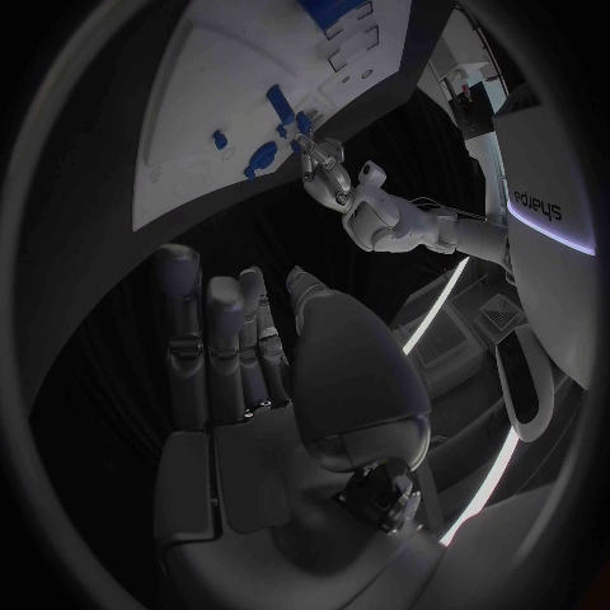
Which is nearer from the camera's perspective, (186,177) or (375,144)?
(186,177)

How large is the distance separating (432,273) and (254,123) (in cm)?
160.9

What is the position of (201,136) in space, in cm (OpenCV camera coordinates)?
(-10.0, -13.6, 12.4)

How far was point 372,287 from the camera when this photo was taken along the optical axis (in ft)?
4.053

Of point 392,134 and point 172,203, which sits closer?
point 172,203

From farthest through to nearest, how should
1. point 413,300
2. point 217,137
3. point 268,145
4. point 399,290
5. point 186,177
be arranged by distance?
point 413,300 → point 399,290 → point 268,145 → point 186,177 → point 217,137

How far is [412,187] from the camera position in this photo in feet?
3.163

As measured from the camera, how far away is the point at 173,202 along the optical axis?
203mm

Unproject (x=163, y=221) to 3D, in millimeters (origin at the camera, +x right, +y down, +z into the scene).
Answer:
(-233, -113, 224)

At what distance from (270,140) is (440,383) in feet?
8.953

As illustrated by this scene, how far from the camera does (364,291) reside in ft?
4.050

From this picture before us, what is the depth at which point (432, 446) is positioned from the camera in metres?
1.304

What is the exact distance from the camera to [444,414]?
1.663 meters

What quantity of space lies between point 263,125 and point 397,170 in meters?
1.114

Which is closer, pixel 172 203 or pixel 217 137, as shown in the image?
pixel 217 137

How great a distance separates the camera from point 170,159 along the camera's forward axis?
0.381ft

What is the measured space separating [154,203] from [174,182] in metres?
0.037

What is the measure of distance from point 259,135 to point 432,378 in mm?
2683

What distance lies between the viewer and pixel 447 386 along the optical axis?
1.779m

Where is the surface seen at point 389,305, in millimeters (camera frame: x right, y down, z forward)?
(753, 7, 1329)

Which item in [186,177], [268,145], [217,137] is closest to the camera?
[217,137]

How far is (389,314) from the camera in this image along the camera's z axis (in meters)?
1.366

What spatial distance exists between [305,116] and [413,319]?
2998 millimetres
